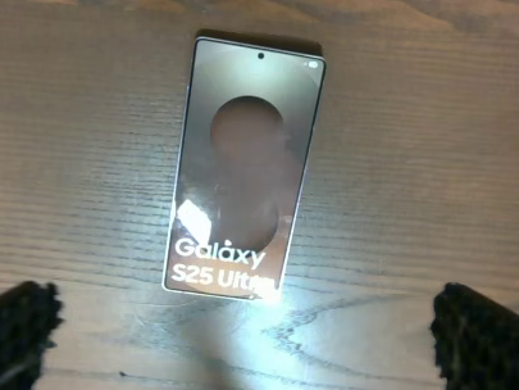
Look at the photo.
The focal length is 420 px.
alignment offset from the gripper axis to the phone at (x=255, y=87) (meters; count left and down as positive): -0.006, -0.004
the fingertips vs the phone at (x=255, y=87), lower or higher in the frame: lower
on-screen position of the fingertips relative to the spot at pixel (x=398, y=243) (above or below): below
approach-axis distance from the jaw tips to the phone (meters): 0.162
